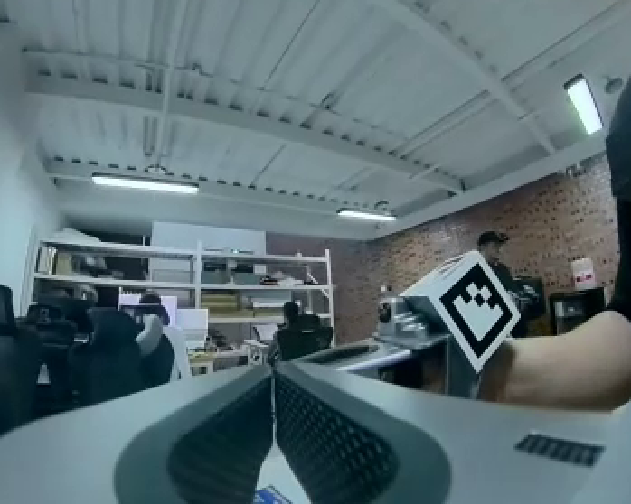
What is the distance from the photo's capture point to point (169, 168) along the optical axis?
4.519 m

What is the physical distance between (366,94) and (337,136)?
38.93 inches

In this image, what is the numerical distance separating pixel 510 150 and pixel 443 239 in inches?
102.85

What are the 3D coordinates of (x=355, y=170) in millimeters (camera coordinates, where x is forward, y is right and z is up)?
(5340, 821, 1626)

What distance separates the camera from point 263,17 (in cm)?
202.0

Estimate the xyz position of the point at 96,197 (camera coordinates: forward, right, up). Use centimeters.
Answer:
(454.2, -453.2, 106.6)

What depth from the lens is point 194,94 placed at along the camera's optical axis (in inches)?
113.31

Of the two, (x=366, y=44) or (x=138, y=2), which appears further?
(x=366, y=44)

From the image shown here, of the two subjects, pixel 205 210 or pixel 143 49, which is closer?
pixel 143 49

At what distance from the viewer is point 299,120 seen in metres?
3.671

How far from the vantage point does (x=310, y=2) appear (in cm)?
192.8

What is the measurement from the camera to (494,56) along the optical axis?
2.611 metres

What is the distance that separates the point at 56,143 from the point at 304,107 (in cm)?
409.4

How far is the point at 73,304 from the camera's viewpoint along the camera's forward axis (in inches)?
110.07

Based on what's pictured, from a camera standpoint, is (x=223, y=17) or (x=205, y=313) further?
(x=205, y=313)

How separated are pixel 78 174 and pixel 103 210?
1148 mm

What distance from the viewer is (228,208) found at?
6.186 m

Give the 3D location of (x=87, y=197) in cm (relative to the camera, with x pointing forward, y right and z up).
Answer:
(443.6, -469.6, 105.4)

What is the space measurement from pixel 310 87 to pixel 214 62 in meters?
1.215

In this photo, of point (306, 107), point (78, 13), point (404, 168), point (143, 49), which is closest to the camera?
point (78, 13)

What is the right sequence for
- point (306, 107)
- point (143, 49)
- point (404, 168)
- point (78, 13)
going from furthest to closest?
point (404, 168) > point (306, 107) > point (143, 49) > point (78, 13)

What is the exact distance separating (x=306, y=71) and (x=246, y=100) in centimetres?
88.1

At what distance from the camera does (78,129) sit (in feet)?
9.652
